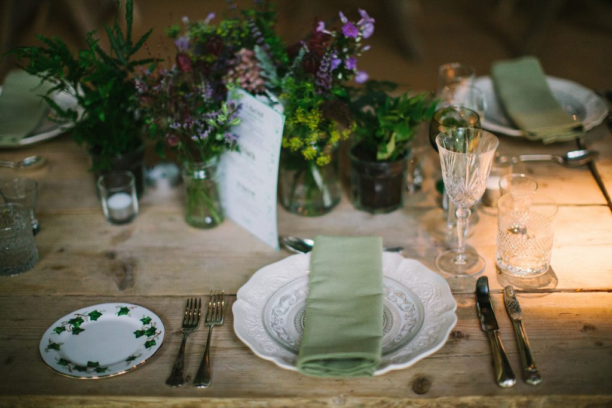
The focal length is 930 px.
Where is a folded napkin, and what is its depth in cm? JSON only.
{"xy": [343, 308], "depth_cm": 114.1}
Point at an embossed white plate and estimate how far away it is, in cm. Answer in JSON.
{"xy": [287, 301], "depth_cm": 117.6}
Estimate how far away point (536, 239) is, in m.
1.211
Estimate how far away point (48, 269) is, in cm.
128.5
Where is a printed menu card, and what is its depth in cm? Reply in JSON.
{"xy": [253, 170], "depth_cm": 132.3}
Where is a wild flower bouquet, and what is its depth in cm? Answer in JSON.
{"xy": [191, 131], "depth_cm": 127.4}
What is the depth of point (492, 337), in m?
1.116
